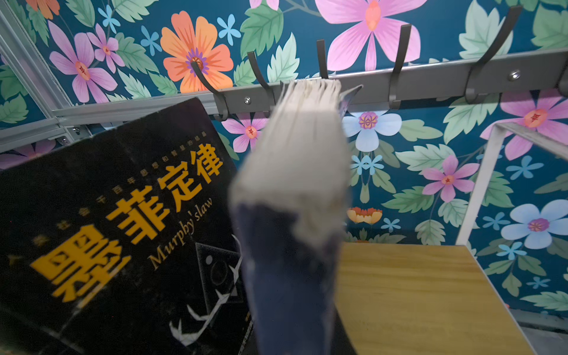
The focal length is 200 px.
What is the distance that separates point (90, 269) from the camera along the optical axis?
94mm

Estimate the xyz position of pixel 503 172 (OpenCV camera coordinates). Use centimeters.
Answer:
(29.3, 0.2, 28.2)

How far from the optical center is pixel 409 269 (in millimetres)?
237

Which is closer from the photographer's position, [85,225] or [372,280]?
[85,225]

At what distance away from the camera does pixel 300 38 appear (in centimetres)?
26.0

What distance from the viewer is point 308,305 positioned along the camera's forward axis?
7.1 centimetres

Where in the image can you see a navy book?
(292, 190)

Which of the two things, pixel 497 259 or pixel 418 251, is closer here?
pixel 418 251

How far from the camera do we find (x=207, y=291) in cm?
14.4

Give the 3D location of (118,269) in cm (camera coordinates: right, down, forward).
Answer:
(-9.2, 4.8, 10.3)

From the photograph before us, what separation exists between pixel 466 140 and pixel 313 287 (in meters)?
0.314

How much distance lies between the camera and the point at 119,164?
0.367 feet

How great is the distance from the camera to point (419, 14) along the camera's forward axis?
221mm

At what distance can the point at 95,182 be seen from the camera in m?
0.101

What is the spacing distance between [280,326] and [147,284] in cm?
9.4

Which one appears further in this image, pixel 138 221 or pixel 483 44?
pixel 483 44

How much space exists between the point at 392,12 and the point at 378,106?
0.099 metres

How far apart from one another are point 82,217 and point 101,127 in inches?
18.46
